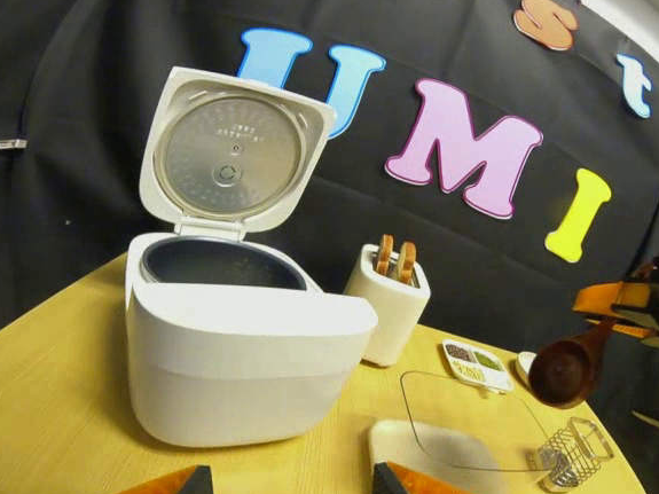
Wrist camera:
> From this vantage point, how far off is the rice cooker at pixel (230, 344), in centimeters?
It's 24.3 centimeters away.
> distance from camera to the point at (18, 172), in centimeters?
It's 62.5 centimeters away.
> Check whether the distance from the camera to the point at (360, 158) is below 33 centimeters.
no
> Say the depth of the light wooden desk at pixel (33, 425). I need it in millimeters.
It's roughly 231 millimeters from the lens.
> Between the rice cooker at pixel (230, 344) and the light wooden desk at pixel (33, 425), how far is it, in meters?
Just about 0.248 meters.
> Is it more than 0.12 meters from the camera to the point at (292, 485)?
yes
